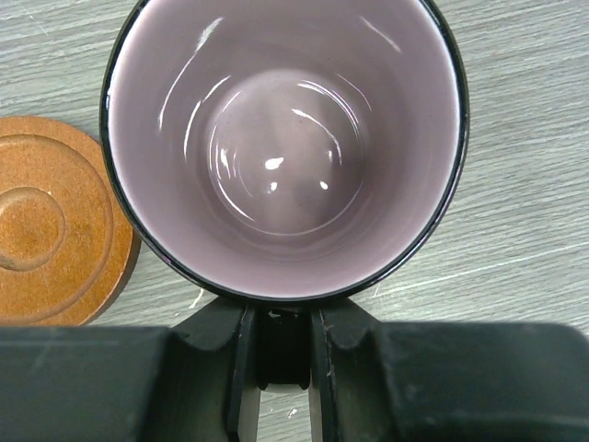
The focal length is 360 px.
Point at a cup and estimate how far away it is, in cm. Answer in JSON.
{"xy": [285, 137], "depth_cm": 14.6}
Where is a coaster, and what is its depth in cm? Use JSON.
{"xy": [68, 239], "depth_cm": 17.1}
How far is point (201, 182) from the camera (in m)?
0.132
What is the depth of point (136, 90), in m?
0.094
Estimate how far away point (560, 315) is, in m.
0.179
